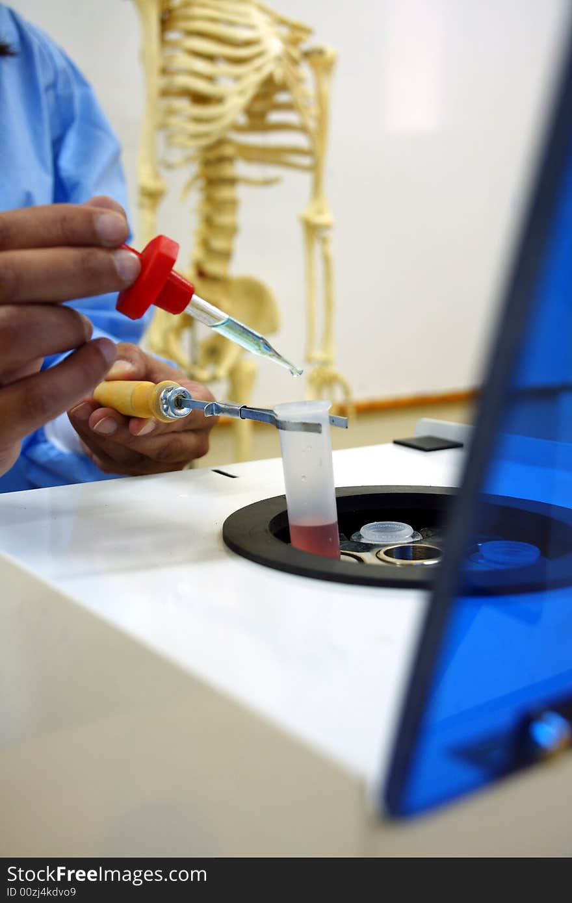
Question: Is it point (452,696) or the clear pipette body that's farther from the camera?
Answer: The clear pipette body

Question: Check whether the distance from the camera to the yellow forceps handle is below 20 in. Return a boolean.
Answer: False

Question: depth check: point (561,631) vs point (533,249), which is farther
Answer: Point (561,631)

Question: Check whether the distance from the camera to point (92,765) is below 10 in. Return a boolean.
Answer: False

